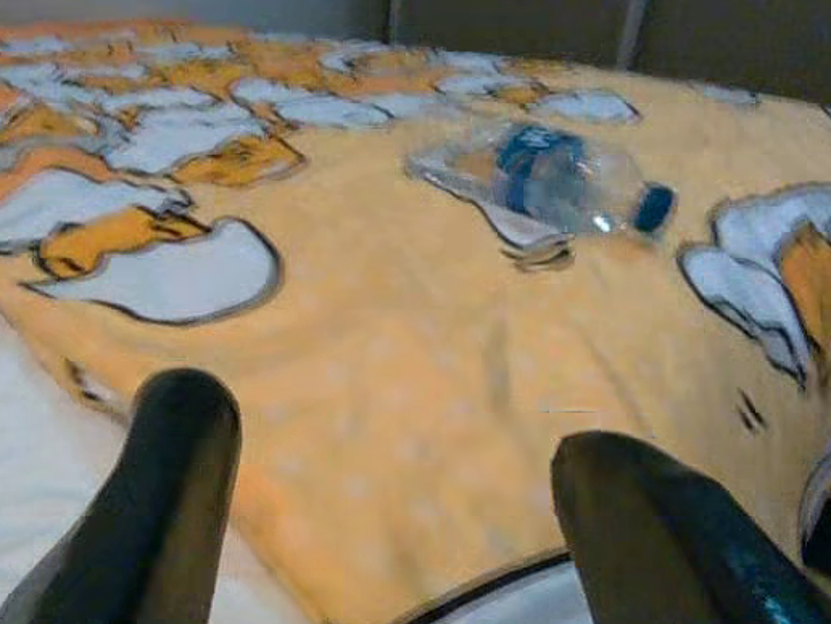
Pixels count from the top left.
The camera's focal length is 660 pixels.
### Camera-to-bottle range?
A: 42.3 cm
B: 24.4 cm
A

### Please tell me how long the bottle is.
A: 11.4 cm
B: 19.5 cm
A

